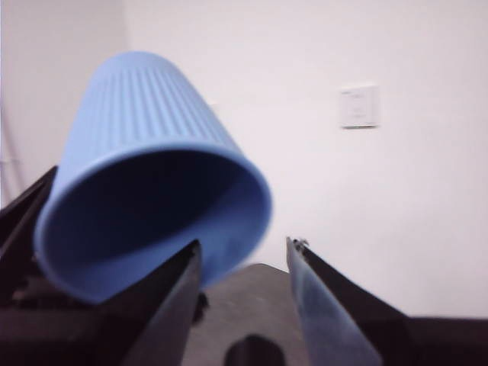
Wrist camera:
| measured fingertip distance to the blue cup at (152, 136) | 57 millimeters |
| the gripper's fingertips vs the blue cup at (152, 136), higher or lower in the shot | lower |
